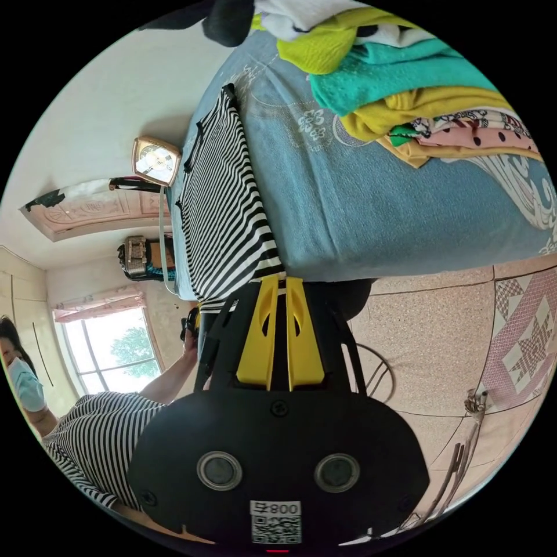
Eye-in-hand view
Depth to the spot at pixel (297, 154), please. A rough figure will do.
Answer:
0.16 meters
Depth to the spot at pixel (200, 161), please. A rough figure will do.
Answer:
0.44 meters
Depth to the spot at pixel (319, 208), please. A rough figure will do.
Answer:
0.15 meters
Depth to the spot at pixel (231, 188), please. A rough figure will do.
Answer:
0.28 meters
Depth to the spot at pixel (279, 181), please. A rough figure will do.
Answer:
0.19 meters
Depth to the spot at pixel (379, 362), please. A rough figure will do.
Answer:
0.71 meters
